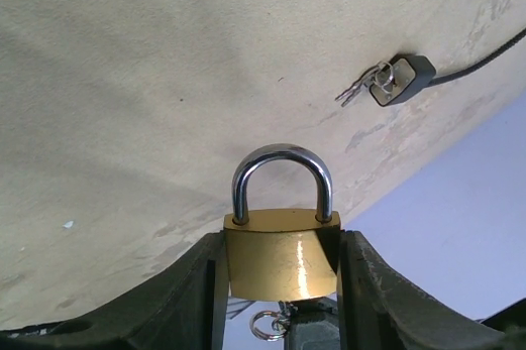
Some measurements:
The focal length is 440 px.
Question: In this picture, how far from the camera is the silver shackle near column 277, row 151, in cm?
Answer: 12.4 cm.

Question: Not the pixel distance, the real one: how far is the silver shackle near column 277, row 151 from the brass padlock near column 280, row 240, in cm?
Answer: 2.9 cm.

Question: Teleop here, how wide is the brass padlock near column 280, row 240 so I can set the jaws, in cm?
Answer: 3.7 cm.

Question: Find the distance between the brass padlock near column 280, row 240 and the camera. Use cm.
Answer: 13.4 cm.

